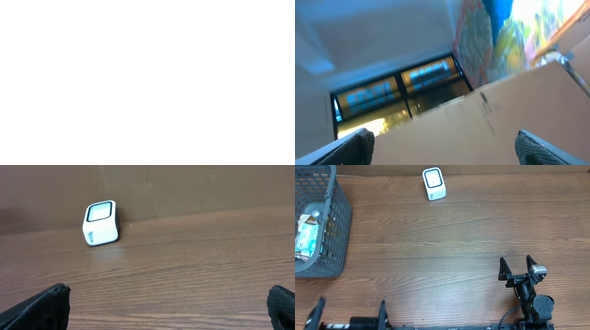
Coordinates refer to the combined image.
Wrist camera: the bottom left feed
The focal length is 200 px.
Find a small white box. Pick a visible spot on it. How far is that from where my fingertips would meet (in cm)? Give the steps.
Where the fingertips would meet: pixel (172, 295), depth ~ 9.5 cm
Small white box: pixel (102, 223), depth ~ 53.7 cm
Ahead = object depth - fingertip depth = 53.7 - 9.5 = 44.2 cm
Right of the fingertips ~ -19.0 cm
Down from the fingertips ~ -3.2 cm
Distance = sqrt(ahead**2 + right**2 + down**2) = sqrt(44.2**2 + (-19.0)**2 + (-3.2)**2) = 48.2 cm
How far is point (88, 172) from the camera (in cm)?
62.6
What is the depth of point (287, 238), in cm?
43.1
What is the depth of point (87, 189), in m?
0.655
